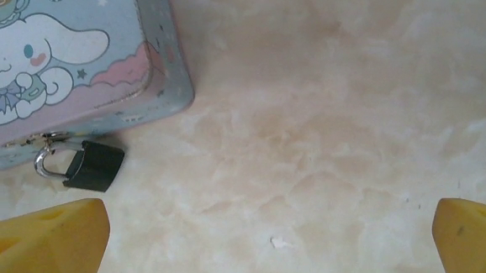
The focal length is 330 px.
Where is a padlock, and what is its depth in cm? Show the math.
Position in the image: (94, 167)
Endpoints: (74, 188), (81, 143)
Apparent size = √((81 − 74)² + (188 − 143)²) = 46 px
Actual size ≈ 3.0 cm
Distance from the camera = focal length × actual size ÷ apparent size = 330 × 3.0 ÷ 46 = 21.5 cm
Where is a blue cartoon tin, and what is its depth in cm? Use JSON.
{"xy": [92, 64], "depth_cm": 17.6}
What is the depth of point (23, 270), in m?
0.063
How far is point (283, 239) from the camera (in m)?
0.219
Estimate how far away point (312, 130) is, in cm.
23.0
